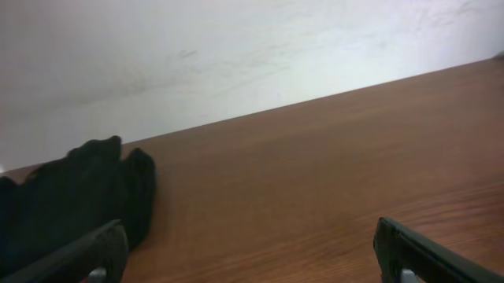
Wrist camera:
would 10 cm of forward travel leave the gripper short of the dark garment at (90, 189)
yep
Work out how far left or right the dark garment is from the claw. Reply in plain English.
Laterally, the dark garment lies away from the gripper tips by 19.9 cm left.
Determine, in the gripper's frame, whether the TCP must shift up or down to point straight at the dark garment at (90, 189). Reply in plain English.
In gripper coordinates, the vertical direction toward the dark garment at (90, 189) is down.
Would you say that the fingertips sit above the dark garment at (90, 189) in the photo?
Nope.
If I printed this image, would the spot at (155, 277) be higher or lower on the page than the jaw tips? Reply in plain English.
The spot at (155, 277) is lower in the image.
